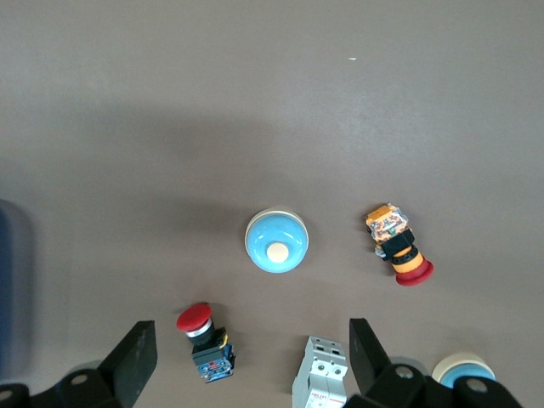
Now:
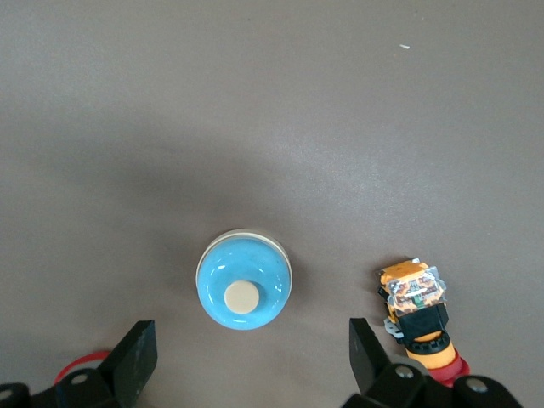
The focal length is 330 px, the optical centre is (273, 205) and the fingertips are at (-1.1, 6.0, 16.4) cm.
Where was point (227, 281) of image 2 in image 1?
[266, 244]
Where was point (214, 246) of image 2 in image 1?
[253, 224]
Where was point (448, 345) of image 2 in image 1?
[417, 254]
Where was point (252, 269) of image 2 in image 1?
[281, 234]
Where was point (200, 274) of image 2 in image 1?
[248, 243]
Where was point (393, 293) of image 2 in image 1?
[374, 230]
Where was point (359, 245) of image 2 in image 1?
[348, 202]
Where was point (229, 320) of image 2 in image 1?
[272, 268]
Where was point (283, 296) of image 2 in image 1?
[304, 246]
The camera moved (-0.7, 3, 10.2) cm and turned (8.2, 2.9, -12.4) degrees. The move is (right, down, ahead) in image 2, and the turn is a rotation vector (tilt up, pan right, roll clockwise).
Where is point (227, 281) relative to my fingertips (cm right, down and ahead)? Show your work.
In image 1: (266, 244)
Lens distortion: small
Without the rotation = (266, 244) rotated by (-8.2, -2.9, 12.4) degrees = (235, 289)
Parallax in x = 235 - 227 = 8 px, too small to triangulate
Depth by eye ~ 19.1 cm
Right of the camera = (x - centre x) * depth / focal length = (227 - 273) * 19.1 / 330 = -2.7 cm
Down from the camera = (y - centre y) * depth / focal length = (281 - 205) * 19.1 / 330 = 4.4 cm
From the fingertips = (right, down, depth) - fingertips = (-2.7, 4.4, 19.1) - (-1.1, 6.0, 16.4) = (-1.6, -1.6, 2.7) cm
Between the fingers? no
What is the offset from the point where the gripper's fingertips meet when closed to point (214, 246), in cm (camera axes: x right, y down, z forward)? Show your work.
In image 1: (253, 224)
Lens distortion: small
Without the rotation = (253, 224) rotated by (-8.2, -2.9, 12.4) degrees = (227, 265)
Parallax in y = 265 - 246 = 19 px
Pixels from centre = 265 - 205 = 60 px
Depth = (focal length * move down - pixels from centre * move ahead) / parallax = (330 * 3 - 60 * 10.2) / 19 = (990 - 612) / 19 = 378 / 19 = 19.9 cm
Right of the camera = (x - centre x) * depth / focal length = (214 - 273) * 19.9 / 330 = -3.6 cm
Down from the camera = (y - centre y) * depth / focal length = (246 - 205) * 19.9 / 330 = 2.5 cm
From the fingertips = (right, down, depth) - fingertips = (-3.6, 2.5, 19.9) - (-1.1, 6.0, 16.4) = (-2.5, -3.5, 3.5) cm
Between the fingers? no
